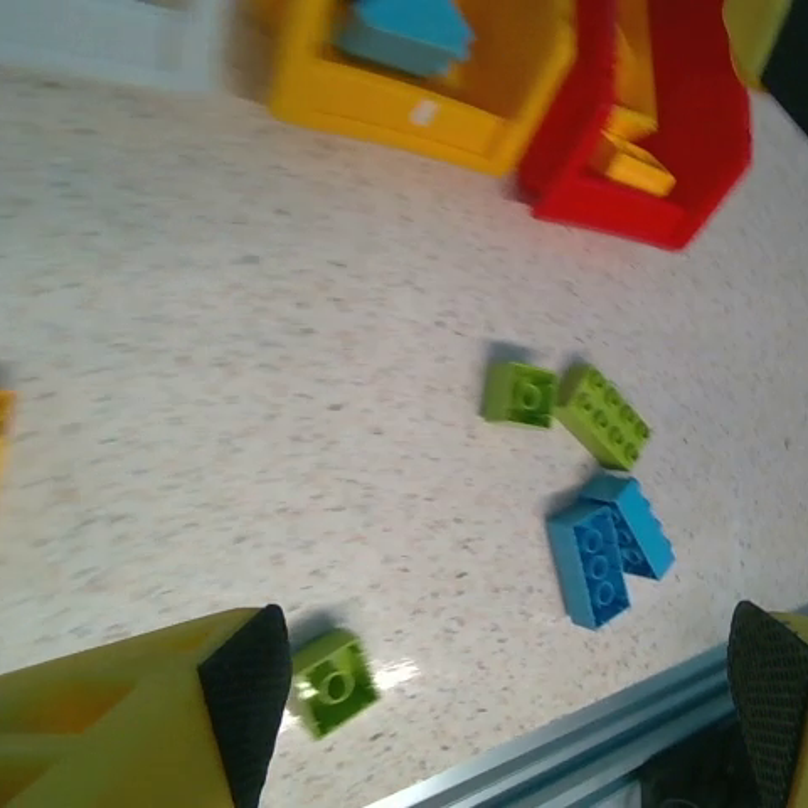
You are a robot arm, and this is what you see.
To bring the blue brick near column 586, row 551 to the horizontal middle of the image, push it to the left.
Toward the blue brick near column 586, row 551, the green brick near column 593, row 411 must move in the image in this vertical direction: down.
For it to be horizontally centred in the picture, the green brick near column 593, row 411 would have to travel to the left.
